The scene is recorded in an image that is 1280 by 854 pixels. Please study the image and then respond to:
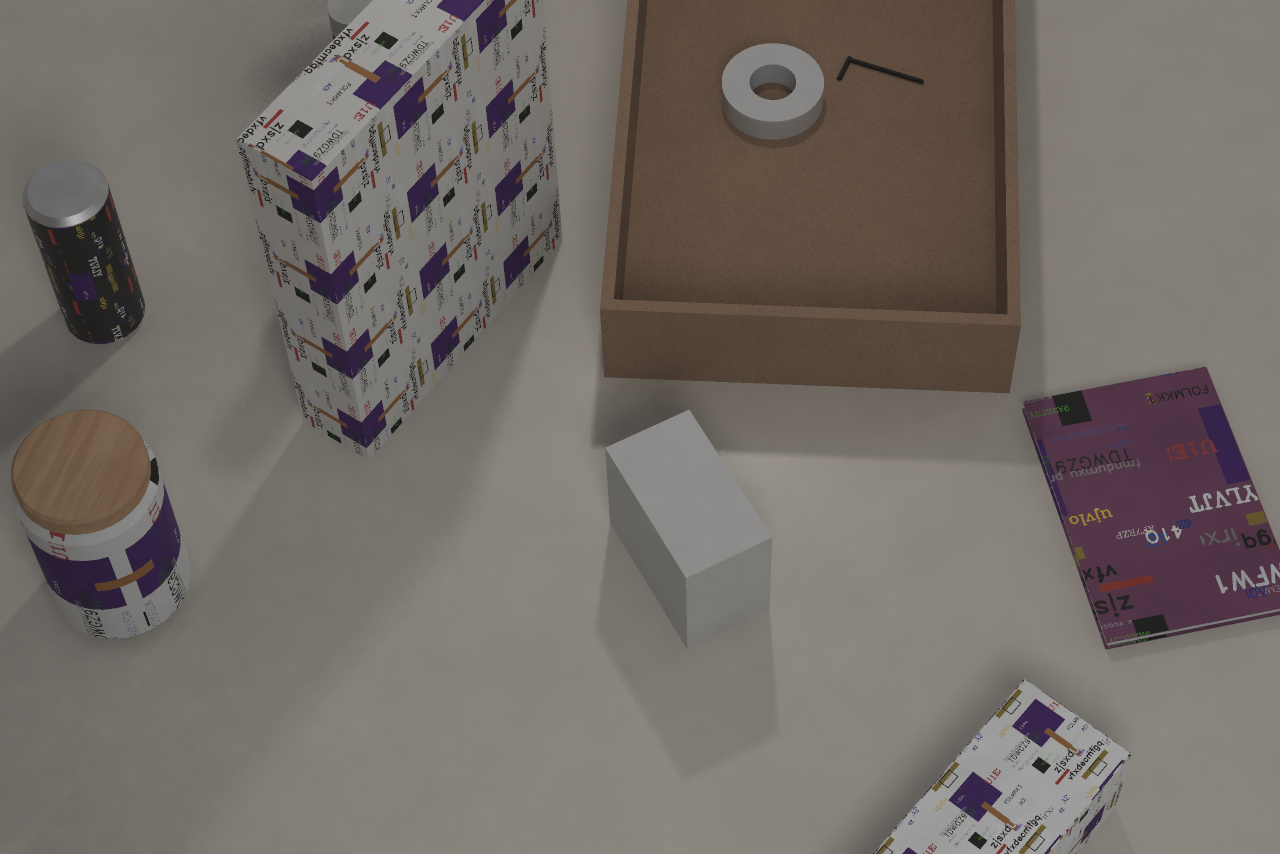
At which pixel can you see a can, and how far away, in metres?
(84, 251), 1.632 metres

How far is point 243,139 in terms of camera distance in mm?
1444

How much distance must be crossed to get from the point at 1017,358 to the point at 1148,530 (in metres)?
0.15

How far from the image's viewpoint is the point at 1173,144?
178.9 cm

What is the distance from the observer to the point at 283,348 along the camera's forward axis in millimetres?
1714

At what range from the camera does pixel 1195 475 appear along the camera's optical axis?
163.4 centimetres

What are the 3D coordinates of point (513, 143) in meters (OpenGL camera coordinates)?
(-0.078, 0.175, -1.620)

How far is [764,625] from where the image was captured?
5.229ft

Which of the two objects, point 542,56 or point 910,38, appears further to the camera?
point 910,38

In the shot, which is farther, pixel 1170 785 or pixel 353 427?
pixel 353 427

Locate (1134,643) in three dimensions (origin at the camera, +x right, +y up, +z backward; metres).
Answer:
(0.297, -0.130, -1.580)

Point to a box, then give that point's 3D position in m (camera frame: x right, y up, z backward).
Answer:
[403, 201], at (-0.138, 0.131, -1.531)

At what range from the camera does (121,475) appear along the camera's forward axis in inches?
59.13

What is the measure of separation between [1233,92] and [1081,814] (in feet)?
1.97

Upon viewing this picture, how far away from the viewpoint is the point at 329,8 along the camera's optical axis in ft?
5.14

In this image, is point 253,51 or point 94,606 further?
point 253,51

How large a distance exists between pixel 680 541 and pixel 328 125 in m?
0.31

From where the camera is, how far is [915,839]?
4.717 feet

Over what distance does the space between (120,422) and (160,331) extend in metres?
0.21
